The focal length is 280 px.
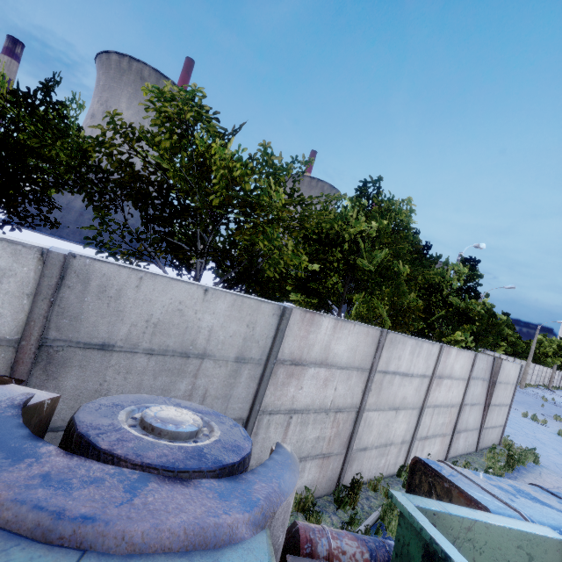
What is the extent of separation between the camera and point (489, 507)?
1628mm

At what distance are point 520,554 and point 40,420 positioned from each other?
2.64m

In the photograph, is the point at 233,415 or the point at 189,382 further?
the point at 233,415

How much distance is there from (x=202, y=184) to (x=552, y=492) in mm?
6919

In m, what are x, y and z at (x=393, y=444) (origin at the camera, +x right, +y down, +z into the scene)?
(2.91, 4.22, 7.23)

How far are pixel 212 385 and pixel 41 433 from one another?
229 cm

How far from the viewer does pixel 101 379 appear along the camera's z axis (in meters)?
3.14

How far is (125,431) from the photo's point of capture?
1.77 meters

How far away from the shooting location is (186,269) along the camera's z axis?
245 inches

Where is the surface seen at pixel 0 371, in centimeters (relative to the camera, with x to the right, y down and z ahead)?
(-261, 84, 261)

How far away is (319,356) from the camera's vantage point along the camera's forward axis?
5199 millimetres

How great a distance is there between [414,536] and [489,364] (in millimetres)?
12646

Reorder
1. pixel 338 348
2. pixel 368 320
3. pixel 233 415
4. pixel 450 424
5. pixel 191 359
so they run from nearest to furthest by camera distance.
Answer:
pixel 191 359, pixel 233 415, pixel 338 348, pixel 368 320, pixel 450 424

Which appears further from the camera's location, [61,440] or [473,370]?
[473,370]

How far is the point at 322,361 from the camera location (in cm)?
528

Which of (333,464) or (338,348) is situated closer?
(338,348)

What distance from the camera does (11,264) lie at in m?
2.49

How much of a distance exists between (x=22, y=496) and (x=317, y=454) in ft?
18.7

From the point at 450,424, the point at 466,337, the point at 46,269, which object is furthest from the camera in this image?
the point at 466,337

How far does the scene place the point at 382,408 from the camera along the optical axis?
21.7 feet

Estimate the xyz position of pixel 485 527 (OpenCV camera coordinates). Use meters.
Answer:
(0.92, 1.11, 1.27)

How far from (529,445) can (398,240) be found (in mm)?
13844

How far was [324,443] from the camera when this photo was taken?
5680 mm
